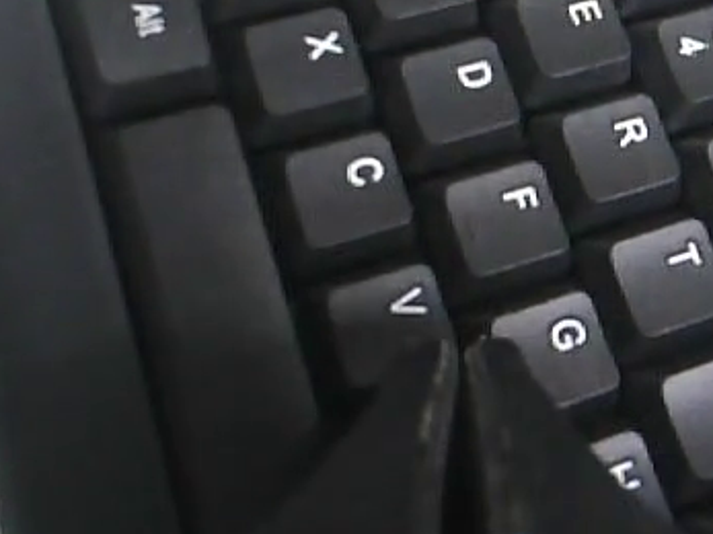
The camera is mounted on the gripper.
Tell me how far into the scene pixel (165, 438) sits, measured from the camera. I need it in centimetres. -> About 12.9 centimetres
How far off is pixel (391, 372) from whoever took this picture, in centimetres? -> About 10.6 centimetres
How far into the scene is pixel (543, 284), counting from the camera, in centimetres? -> About 13.4 centimetres
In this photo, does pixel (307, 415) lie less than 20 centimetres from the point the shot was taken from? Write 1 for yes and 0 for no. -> 1
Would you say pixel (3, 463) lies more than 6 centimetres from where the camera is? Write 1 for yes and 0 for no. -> 1
